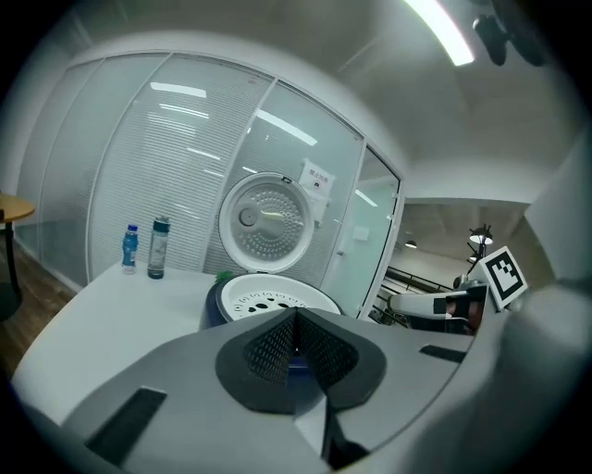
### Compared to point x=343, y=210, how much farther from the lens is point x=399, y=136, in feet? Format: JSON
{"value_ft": 0.7}

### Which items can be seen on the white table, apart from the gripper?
There are two bottles and a round appliance with a lid, with a bit of something green beside it.

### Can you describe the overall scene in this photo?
A gripper with dark, textured fingers reaches over a white table in an indoor space with glass partition walls. A round white appliance that looks like a rice cooker sits ahead of it, with two bottles off to the left. Bright strip lighting is on overhead, and a black-and-white square marker is visible on the right.

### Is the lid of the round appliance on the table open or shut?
The lid is open, standing upright.

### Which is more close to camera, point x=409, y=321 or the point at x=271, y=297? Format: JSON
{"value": "point x=409, y=321"}

